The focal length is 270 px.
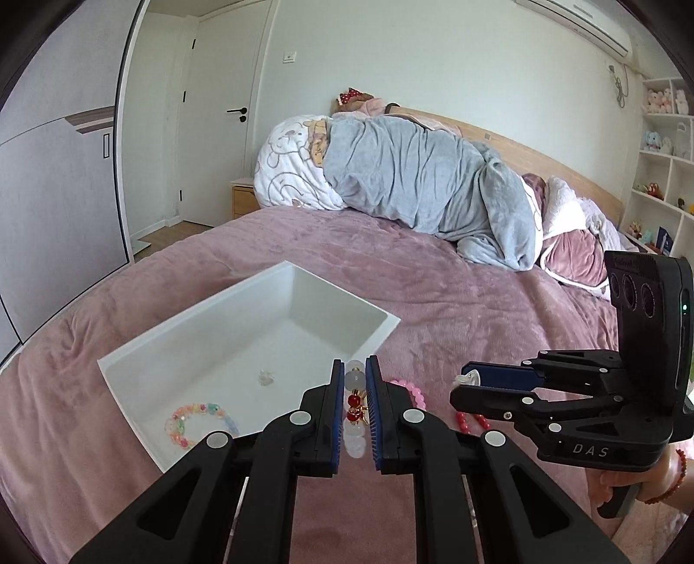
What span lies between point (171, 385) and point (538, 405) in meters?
0.339

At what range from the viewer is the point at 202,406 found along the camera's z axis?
10.32 inches

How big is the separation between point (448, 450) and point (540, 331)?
0.583 m

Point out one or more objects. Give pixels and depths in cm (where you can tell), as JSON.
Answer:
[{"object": "white beaded bracelet", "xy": [355, 427]}, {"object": "multicoloured bracelet", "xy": [198, 423]}, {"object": "grey blanket", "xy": [434, 182], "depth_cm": 84.4}]

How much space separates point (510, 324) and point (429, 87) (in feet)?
4.459

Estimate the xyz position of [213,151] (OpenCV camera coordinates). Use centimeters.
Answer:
(-107.5, -116.4, 166.7)

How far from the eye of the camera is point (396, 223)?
993 millimetres

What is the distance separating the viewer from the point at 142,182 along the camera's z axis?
154.4cm

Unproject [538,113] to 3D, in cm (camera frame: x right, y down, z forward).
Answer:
(105.8, -104.4, 93.0)

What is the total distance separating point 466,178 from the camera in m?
0.815

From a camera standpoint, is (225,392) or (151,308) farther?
(151,308)

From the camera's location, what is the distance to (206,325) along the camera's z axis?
0.885ft

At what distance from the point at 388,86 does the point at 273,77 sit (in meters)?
0.784

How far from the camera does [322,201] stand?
917 millimetres

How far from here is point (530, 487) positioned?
4.4 centimetres

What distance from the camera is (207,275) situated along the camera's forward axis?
450 millimetres

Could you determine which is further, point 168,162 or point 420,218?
point 168,162

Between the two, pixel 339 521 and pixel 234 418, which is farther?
pixel 234 418
